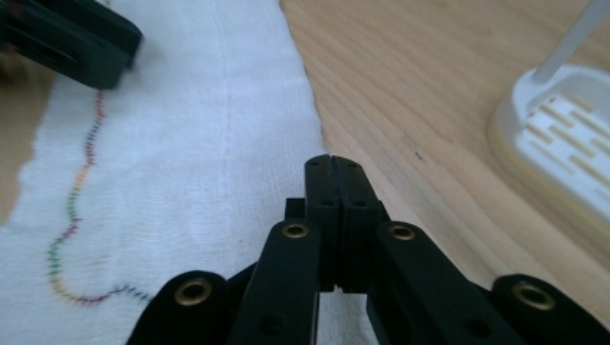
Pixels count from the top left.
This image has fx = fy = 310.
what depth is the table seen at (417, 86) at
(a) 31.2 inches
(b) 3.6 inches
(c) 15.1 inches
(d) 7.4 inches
d
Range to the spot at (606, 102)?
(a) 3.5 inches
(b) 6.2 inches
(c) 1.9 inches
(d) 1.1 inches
b
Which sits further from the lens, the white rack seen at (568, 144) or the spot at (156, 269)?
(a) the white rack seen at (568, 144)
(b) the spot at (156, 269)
a
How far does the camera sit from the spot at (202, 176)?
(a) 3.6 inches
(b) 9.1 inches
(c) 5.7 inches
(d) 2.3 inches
c
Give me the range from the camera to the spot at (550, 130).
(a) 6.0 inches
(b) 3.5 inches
a
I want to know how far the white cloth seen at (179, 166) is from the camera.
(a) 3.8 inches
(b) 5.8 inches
b
